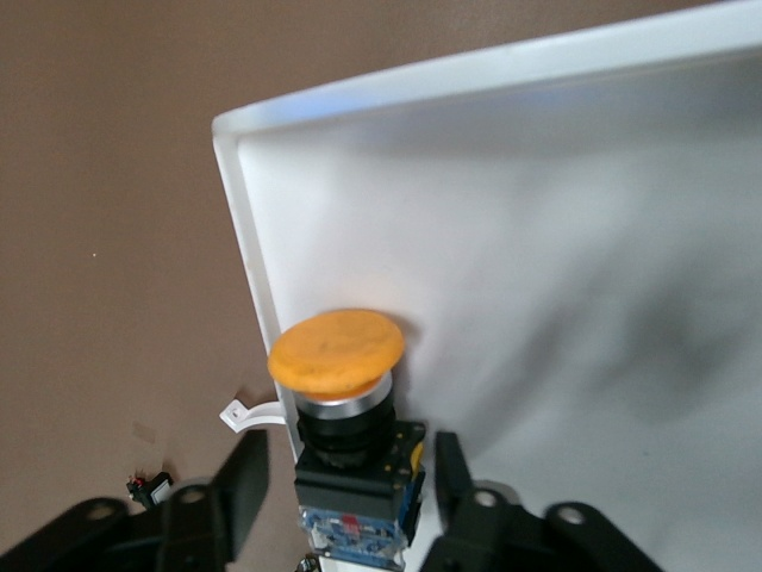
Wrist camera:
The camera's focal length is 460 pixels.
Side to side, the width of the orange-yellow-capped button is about 4 centimetres.
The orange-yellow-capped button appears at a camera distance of 13 centimetres.
